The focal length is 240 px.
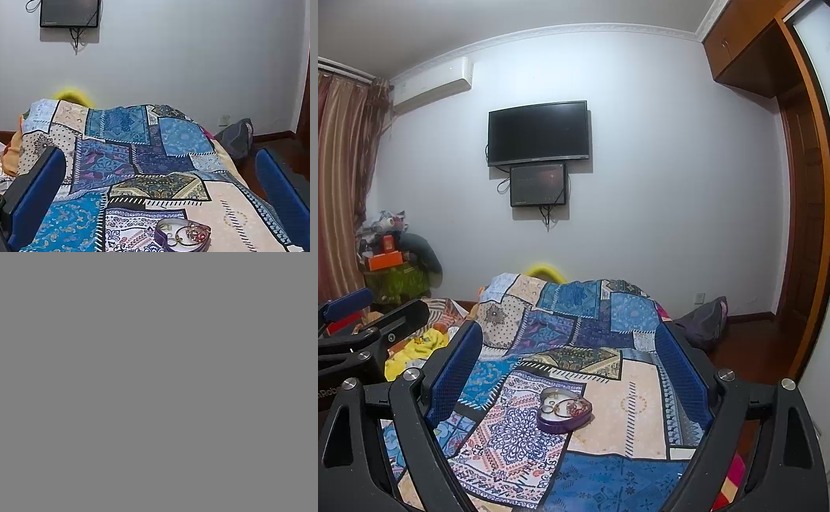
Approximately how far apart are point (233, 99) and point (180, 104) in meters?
0.470

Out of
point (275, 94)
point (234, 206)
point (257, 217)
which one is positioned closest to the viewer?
point (257, 217)

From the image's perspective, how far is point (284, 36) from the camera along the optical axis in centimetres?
182.3

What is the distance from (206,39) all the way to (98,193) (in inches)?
57.81

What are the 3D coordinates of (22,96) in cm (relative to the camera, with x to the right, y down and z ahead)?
(-94.1, -17.2, 152.6)

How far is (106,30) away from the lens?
59.04 inches

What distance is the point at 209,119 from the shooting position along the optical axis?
1945 millimetres

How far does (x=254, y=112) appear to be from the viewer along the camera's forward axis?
2.035m

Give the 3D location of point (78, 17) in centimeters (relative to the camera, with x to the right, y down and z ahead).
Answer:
(-48.8, -66.3, 135.4)

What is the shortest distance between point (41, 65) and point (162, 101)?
2.958 feet

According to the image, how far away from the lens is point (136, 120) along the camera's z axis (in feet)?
3.313

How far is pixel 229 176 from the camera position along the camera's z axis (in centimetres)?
71.7

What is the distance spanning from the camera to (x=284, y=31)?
180.0 centimetres

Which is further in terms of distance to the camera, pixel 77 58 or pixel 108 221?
pixel 77 58

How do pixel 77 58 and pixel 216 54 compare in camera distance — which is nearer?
pixel 77 58

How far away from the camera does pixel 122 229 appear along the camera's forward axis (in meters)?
0.438

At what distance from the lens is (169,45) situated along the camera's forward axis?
5.356 ft

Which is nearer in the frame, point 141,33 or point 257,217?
point 257,217

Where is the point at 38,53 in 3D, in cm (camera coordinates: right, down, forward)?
(-79.4, -45.8, 144.8)

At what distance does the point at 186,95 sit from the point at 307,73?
121.0 cm

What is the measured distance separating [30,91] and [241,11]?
1.697 meters

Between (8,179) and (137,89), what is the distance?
1168mm

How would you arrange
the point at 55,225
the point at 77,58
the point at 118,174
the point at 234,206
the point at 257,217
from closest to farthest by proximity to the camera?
1. the point at 55,225
2. the point at 257,217
3. the point at 234,206
4. the point at 118,174
5. the point at 77,58
